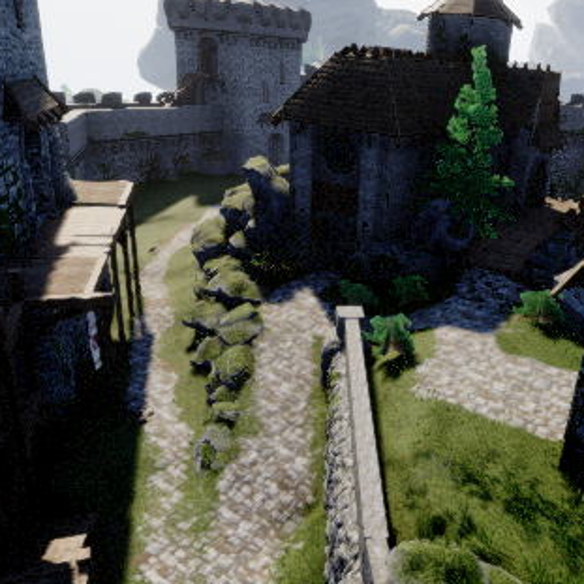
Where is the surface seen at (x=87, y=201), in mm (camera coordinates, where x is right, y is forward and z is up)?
(-9364, 30879, 4230)

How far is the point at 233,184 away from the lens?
205 feet

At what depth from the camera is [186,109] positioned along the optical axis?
6475cm

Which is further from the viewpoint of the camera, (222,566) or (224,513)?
(224,513)

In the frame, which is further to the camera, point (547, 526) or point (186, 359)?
point (186, 359)

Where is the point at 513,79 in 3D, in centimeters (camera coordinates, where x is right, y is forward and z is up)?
(1373, 3574, 1315)

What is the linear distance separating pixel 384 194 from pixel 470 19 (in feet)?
49.7

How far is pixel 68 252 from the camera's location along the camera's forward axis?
2433 cm

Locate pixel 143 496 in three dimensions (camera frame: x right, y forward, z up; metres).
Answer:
(-4.61, 20.33, -6.62)

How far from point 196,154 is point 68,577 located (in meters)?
58.3

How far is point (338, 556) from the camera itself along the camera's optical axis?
13.9 m

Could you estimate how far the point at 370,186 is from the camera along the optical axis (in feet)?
94.9

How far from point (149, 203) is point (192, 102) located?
16682 millimetres

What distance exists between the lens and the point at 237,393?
23.8 m

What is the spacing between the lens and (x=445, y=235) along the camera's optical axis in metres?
27.3

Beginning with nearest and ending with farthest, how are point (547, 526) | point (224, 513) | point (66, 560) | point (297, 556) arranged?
1. point (547, 526)
2. point (66, 560)
3. point (297, 556)
4. point (224, 513)

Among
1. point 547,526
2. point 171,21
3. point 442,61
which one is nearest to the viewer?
point 547,526

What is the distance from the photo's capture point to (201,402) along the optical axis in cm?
2487

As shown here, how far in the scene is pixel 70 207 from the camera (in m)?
30.4

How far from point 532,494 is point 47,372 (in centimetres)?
1729

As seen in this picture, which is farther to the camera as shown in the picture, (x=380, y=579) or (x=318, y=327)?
(x=318, y=327)

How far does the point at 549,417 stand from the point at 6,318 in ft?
51.1

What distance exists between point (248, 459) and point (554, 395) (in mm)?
10372
